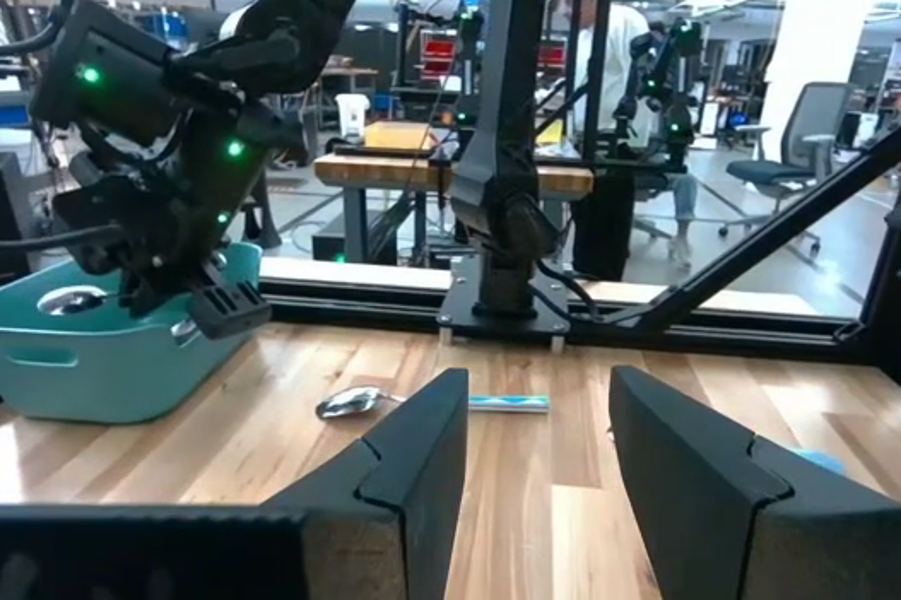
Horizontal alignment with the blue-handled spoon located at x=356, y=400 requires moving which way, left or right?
left

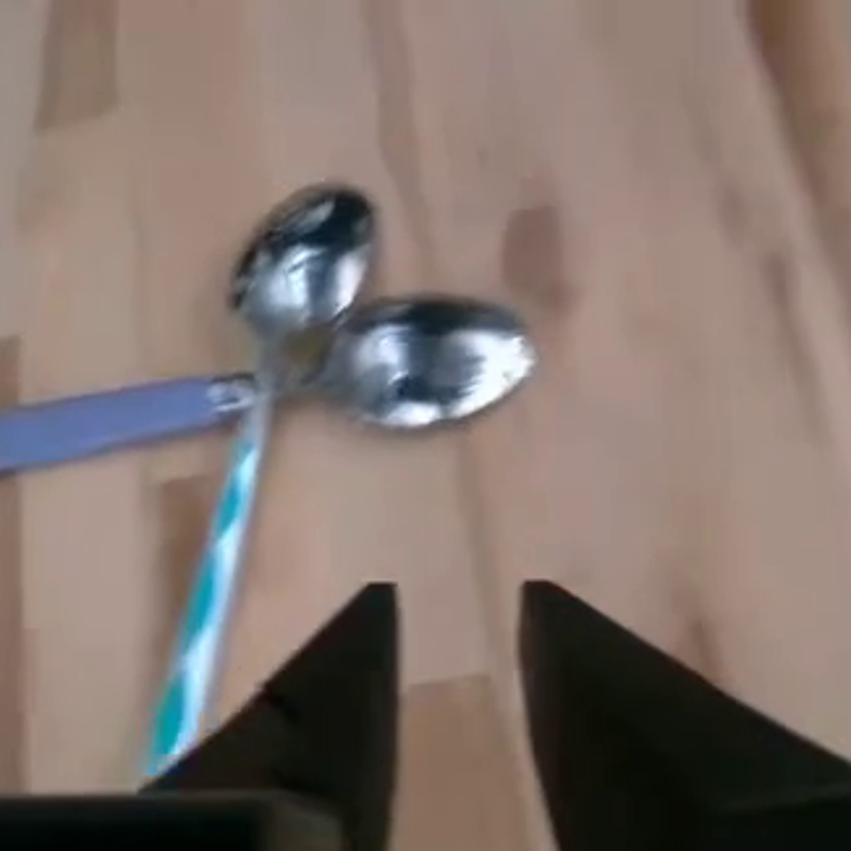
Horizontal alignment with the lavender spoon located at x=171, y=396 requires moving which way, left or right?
left

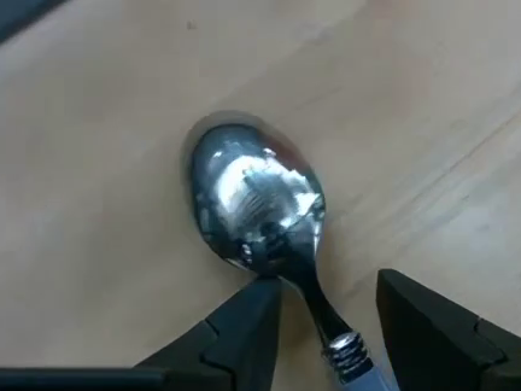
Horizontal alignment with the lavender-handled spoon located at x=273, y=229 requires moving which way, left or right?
left

